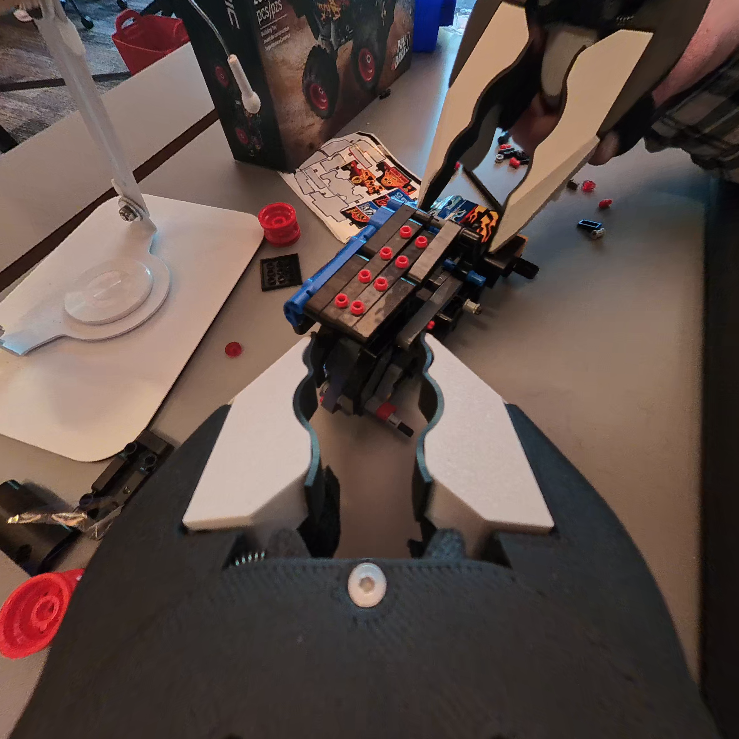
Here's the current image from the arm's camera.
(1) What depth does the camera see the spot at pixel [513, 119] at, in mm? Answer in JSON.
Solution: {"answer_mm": 195}
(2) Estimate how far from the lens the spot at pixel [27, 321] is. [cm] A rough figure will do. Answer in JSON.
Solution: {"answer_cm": 23}
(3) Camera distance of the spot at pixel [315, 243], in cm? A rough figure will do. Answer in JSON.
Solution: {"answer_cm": 27}
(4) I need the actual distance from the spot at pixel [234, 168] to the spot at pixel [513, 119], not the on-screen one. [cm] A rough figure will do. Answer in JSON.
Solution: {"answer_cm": 27}
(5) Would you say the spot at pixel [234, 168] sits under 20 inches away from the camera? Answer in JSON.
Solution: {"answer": true}
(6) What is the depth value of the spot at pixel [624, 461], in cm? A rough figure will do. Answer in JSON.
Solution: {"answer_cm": 18}
